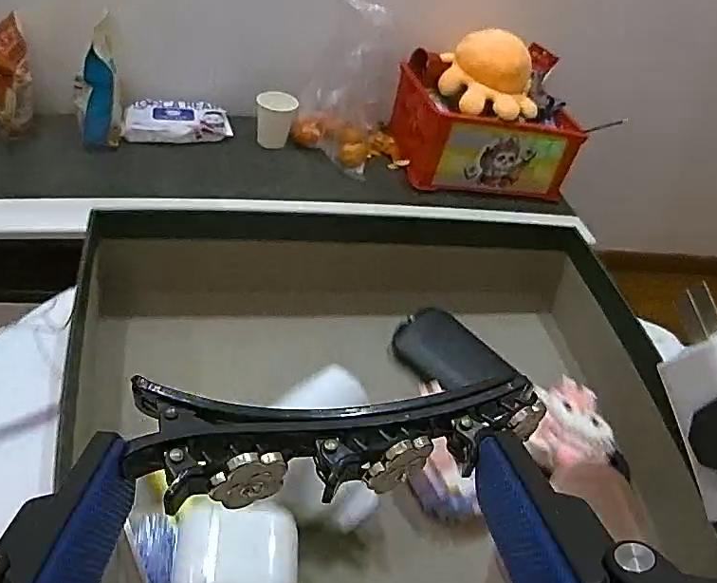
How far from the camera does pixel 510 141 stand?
3.308ft

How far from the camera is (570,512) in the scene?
0.089 meters

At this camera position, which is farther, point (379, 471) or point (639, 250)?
point (639, 250)

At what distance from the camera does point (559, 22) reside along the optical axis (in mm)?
1103

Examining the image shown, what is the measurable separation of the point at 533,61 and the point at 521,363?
0.981 metres

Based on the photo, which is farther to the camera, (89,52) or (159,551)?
(89,52)

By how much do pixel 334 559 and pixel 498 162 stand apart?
36.43 inches

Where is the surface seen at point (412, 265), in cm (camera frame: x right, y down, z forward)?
(3.0, -1.5, 32.9)

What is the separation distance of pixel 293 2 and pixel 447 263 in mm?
823

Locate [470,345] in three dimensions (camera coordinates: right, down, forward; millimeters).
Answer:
(62, 29, 316)

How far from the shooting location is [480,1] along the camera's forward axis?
3.409ft

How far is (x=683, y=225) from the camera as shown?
66.08 inches

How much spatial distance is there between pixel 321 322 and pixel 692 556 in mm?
237

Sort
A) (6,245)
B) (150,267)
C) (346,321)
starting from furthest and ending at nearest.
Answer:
(6,245) > (346,321) > (150,267)

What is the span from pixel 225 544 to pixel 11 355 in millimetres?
158

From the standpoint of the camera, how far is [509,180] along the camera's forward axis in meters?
1.077

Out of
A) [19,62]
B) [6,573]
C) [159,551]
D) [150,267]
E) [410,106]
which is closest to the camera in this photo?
[6,573]

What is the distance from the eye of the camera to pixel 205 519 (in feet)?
0.616

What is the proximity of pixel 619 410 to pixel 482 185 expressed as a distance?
0.816m

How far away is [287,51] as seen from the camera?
1030 millimetres

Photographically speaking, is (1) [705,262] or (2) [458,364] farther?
(1) [705,262]

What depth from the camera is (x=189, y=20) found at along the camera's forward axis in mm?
939

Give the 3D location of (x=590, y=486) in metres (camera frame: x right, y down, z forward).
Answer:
(0.095, 0.078, 0.215)
